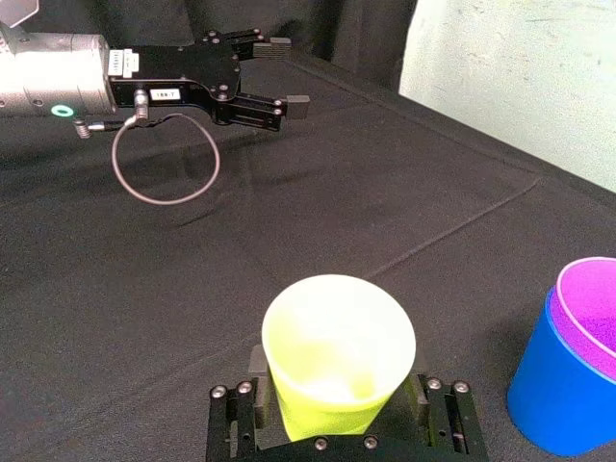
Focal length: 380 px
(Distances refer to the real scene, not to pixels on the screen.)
The distance of the point at x=158, y=197 from the point at x=373, y=197 is about 8.4 in.
The camera is separated from the point at x=158, y=191 by 15.1 in.
For the point at x=217, y=312 versus the point at x=158, y=197, closer to the camera is the point at x=217, y=312.
The distance separating the point at x=158, y=191 and the point at x=217, y=312 is roughly 6.9 in.
